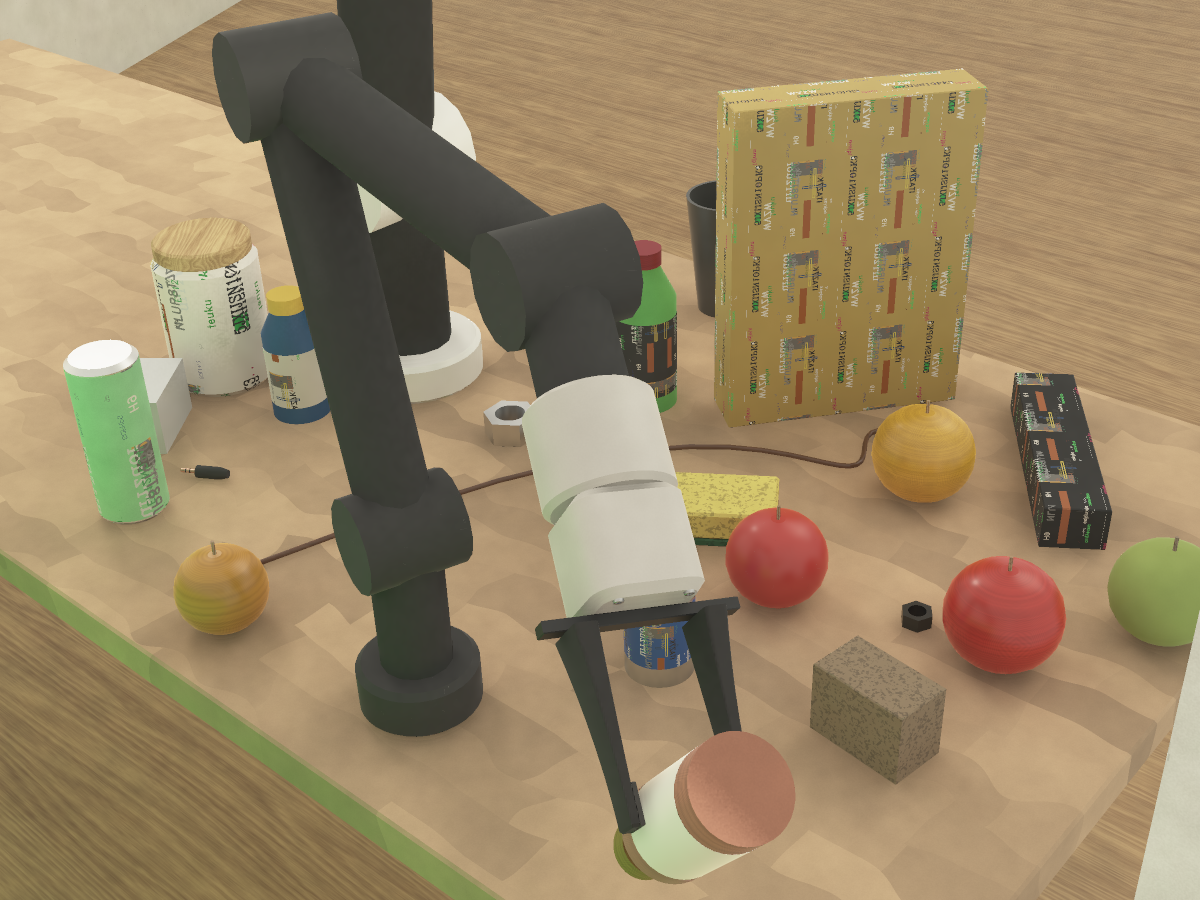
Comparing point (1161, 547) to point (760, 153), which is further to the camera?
point (760, 153)

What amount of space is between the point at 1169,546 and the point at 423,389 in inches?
24.00

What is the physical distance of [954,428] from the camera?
1100mm

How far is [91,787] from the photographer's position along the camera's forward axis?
6.298ft

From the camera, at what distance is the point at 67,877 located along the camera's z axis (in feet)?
5.88

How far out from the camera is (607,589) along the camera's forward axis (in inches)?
25.63

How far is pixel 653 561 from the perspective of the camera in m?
0.66

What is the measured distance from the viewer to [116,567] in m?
1.09

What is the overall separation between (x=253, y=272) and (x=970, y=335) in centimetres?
189.9

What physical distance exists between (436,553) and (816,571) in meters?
0.27

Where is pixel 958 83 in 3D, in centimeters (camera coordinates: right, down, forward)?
(26.9, -27.5, 113.2)

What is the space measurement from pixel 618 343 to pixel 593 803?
30.3 centimetres

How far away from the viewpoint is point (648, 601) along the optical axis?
0.67 m

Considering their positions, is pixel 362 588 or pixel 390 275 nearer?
pixel 362 588

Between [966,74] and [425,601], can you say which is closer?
[425,601]

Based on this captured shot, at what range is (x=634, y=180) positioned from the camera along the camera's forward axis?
360.3cm

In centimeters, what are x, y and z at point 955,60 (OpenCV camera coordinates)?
(101.3, -111.0, 430.1)
